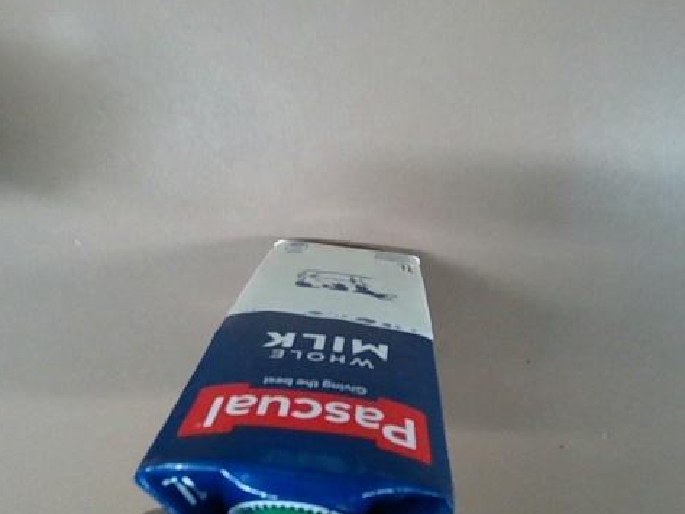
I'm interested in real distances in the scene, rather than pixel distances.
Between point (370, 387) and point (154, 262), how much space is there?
21.7 cm

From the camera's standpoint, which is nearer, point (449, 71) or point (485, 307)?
point (449, 71)

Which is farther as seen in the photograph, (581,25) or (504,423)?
(504,423)

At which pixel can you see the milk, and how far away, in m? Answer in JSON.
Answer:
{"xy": [309, 390], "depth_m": 0.128}

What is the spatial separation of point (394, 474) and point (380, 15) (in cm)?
24.6

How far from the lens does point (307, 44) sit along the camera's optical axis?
291mm

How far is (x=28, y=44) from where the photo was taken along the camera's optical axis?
0.969ft

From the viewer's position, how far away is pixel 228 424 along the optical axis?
114 millimetres

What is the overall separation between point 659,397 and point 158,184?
0.31 m

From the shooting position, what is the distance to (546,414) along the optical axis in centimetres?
32.5

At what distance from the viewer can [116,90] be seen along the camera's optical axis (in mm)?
299

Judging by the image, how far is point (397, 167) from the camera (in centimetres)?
30.2

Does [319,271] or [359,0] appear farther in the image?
[359,0]

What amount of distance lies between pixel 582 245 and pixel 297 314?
200 millimetres

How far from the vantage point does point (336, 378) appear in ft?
0.44

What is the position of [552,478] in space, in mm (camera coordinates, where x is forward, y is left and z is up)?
(332, -128, -135)

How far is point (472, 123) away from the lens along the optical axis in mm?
296

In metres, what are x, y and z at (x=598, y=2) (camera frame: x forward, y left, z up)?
(0.284, -0.127, 0.126)
